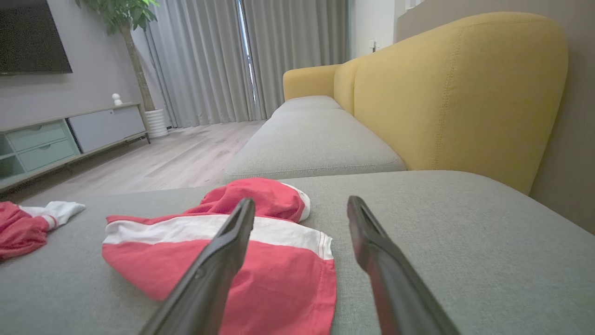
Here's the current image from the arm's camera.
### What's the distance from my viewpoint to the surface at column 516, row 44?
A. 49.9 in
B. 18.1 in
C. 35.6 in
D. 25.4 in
B

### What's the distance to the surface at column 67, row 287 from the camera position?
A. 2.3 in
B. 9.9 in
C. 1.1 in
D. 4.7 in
B

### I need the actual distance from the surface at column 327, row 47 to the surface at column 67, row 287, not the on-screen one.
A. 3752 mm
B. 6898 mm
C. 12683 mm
A

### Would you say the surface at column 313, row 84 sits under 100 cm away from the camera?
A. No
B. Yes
A

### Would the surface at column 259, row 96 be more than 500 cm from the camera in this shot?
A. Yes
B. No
B

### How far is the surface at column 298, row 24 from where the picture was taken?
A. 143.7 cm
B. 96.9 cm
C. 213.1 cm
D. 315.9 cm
D

